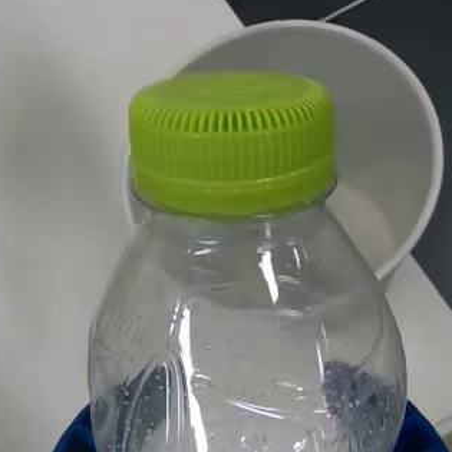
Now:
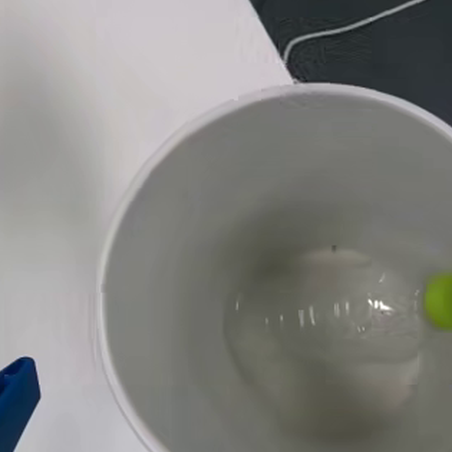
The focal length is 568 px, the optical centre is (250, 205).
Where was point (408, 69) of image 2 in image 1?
hidden
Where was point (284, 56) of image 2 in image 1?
hidden
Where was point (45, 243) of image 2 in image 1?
[70, 213]
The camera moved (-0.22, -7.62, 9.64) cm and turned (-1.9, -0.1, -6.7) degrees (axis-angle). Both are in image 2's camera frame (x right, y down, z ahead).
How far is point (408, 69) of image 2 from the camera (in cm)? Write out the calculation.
Same point in image 1: hidden, so can't triangulate
Estimated depth ≈ 140.0 cm
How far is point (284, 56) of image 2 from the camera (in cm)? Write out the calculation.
Same point in image 1: hidden, so can't triangulate
Estimated depth ≈ 148.3 cm
